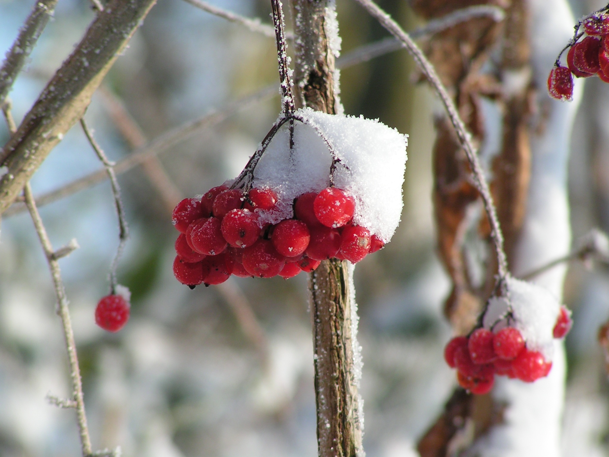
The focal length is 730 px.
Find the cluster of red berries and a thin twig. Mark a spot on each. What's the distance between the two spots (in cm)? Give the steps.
Cluster of red berries: at (260, 244), depth ≈ 15.0 cm
Thin twig: at (117, 203), depth ≈ 18.6 cm
Gap across the image ≈ 4.0 cm
Depth gap = 18.6 - 15.0 = 3.6 cm
Total distance = sqrt(gap across the image^2 + depth gap^2) = sqrt(4.0^2 + 3.6^2) = 5.4 cm
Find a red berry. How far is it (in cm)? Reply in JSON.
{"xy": [262, 259], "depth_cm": 14.9}
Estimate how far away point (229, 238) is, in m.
0.146
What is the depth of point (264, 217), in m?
0.151
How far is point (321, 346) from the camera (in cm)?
16.8
